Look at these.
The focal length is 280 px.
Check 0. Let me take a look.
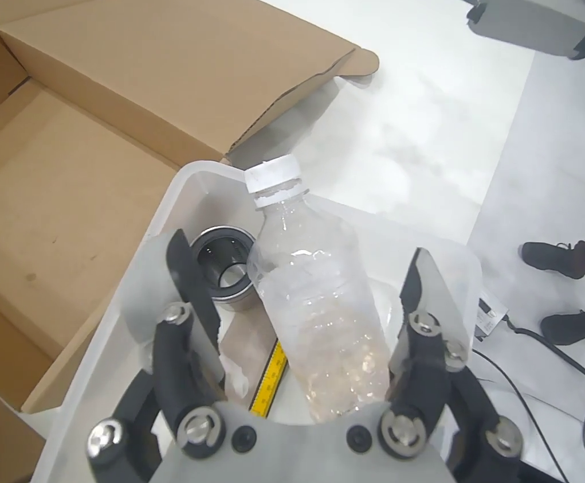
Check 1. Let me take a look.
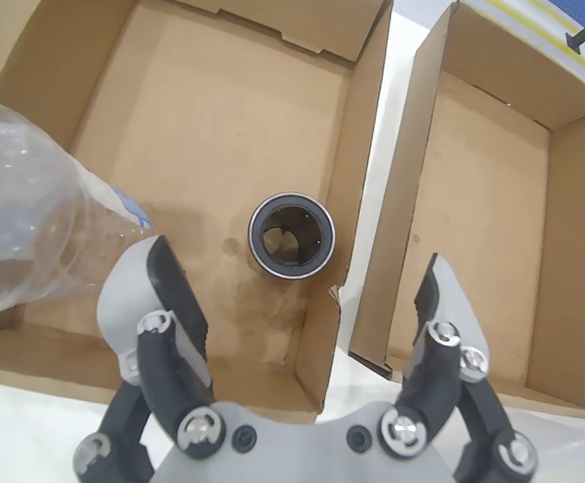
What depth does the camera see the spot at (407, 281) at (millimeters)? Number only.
245

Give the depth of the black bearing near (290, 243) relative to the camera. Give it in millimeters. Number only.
225

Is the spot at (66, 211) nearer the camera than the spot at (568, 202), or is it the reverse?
spot at (66, 211)

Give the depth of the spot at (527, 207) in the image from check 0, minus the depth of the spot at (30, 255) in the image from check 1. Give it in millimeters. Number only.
994

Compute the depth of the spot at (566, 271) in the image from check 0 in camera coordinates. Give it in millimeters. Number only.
913

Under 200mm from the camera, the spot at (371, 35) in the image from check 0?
No

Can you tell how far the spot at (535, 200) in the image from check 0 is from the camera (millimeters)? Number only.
1082

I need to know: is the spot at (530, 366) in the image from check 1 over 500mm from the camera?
No

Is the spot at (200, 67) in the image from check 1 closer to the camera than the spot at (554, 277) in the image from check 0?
Yes

